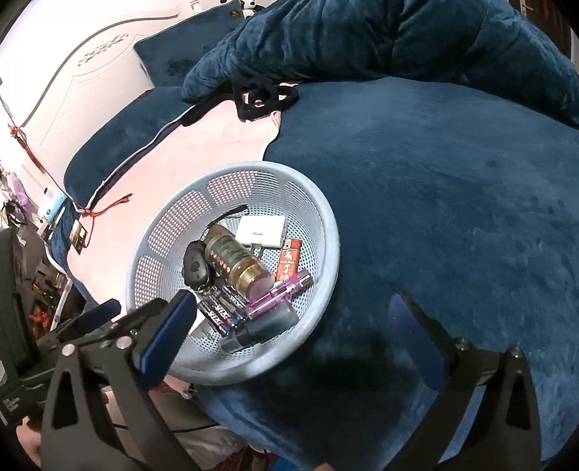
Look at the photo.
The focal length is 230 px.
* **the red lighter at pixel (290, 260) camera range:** 26.5 centimeters
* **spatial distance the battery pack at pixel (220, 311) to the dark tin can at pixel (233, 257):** 6.1 centimeters
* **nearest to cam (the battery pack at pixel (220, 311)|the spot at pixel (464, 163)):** The battery pack at pixel (220, 311)
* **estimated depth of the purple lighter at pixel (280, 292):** 23.4 centimeters
